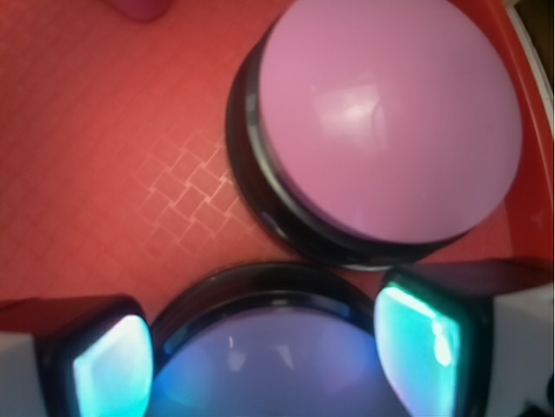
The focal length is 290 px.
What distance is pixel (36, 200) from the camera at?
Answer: 10 centimeters.
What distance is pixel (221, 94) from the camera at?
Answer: 11 centimeters.
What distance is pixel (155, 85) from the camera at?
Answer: 10 centimeters.
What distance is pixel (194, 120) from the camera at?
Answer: 11 centimeters.
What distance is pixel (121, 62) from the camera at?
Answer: 10 centimeters.
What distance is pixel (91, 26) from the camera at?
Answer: 10 centimeters.
